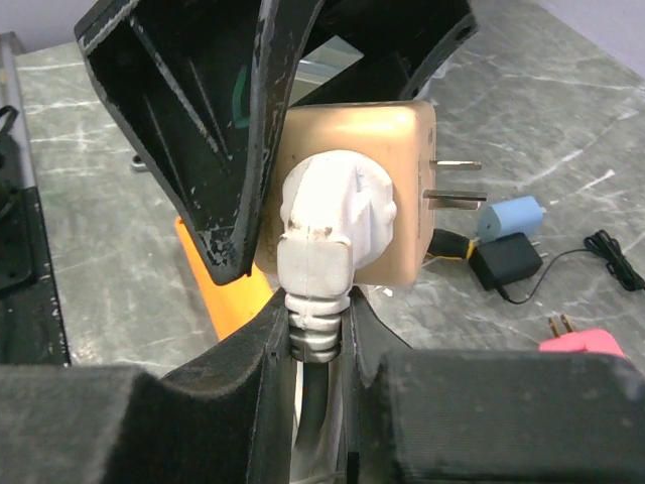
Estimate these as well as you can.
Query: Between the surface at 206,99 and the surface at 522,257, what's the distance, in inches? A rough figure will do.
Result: 12 inches
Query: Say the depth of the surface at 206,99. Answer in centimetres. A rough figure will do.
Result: 13 centimetres
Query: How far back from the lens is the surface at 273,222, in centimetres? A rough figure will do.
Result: 14 centimetres
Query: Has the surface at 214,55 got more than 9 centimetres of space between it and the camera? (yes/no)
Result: yes
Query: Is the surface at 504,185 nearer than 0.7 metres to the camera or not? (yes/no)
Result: yes
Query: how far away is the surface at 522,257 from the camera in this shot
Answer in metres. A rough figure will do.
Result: 0.36 metres
